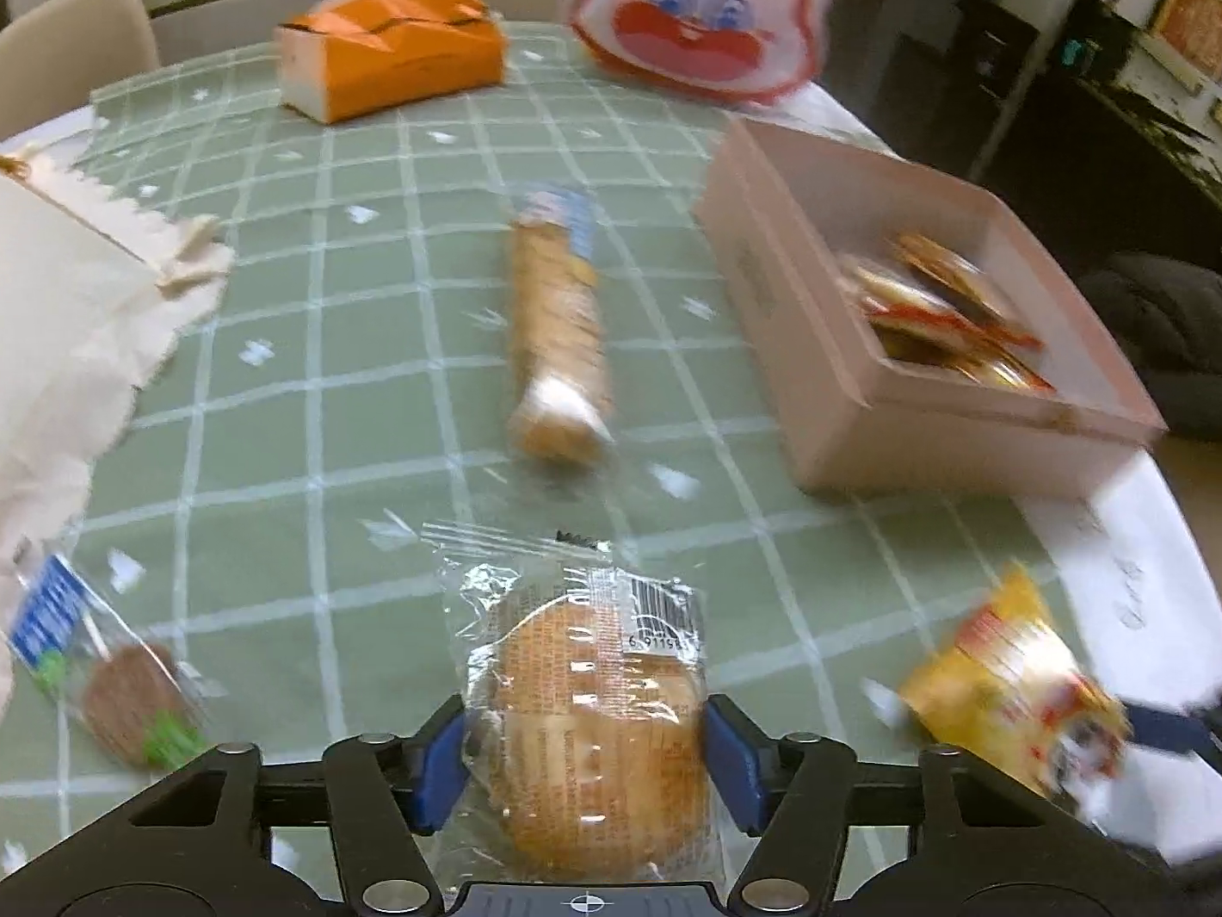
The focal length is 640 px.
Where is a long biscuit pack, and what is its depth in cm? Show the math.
Location: (558, 328)
Edge pixels: (510, 329), (601, 329)
Size in pixels = 601 − 510 = 91 px
Actual size ≈ 3.4 cm
Distance from the camera = focal length × actual size ÷ size in pixels = 640 × 3.4 ÷ 91 = 23.9 cm
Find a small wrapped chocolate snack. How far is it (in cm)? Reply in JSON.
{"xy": [116, 684], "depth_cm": 15.4}
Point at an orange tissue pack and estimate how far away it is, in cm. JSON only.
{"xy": [392, 45], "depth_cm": 32.2}
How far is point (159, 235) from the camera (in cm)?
26.7
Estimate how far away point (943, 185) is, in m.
0.306
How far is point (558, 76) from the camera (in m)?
0.431
